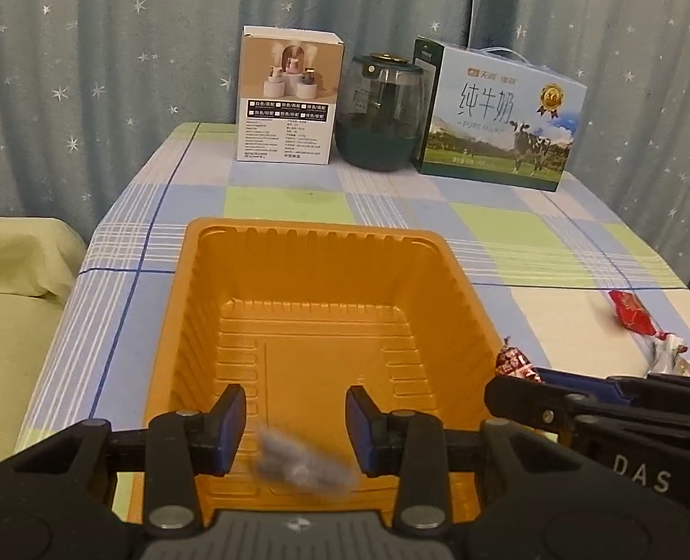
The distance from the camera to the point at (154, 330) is 31.4 centimeters.
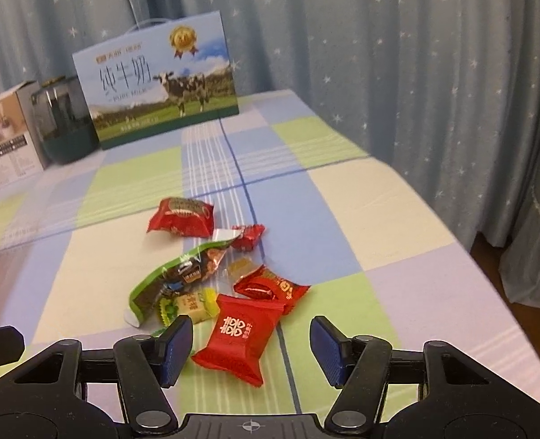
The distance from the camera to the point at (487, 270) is 118.0 centimeters.
